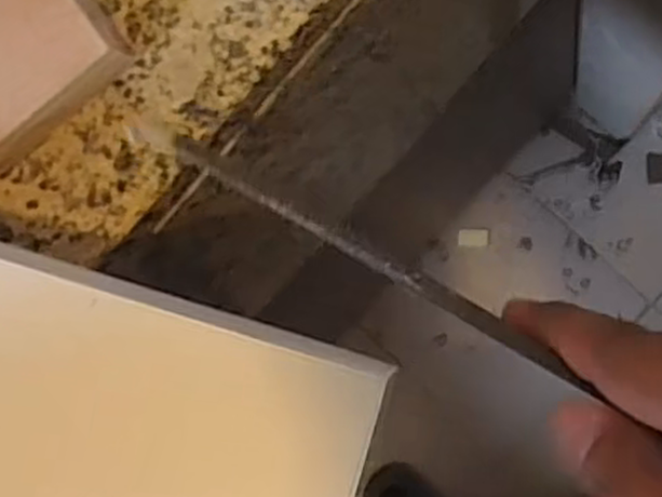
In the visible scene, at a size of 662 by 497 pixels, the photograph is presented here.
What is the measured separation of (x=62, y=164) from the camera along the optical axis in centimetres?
30.0

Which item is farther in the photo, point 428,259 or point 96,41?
point 428,259

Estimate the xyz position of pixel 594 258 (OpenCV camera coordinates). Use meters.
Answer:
(0.365, 0.015, 1.101)

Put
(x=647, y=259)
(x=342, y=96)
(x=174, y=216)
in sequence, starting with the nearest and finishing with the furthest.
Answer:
(x=174, y=216)
(x=342, y=96)
(x=647, y=259)

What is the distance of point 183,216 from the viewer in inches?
12.69

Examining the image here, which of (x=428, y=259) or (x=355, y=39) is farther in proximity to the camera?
(x=428, y=259)

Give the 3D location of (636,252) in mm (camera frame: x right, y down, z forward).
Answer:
(420, 5, 1082)

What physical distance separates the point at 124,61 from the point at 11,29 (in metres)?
0.03

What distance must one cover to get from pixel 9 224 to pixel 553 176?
0.91 meters

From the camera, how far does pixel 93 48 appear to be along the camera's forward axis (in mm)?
274

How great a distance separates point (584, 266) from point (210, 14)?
914mm

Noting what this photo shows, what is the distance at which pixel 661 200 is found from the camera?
1.07 meters

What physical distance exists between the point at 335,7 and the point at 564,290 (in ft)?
2.94

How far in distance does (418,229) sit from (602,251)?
0.26 m

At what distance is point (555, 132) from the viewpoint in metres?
1.10

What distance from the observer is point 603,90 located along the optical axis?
1.07m

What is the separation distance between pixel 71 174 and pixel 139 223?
0.03 metres

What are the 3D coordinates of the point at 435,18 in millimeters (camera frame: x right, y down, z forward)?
(47, -103, 366)

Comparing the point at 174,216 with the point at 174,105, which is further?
the point at 174,216

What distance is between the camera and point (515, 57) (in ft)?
3.51

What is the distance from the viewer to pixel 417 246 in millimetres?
1116

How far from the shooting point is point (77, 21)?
0.27 m

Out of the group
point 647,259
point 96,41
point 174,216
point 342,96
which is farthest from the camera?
point 647,259
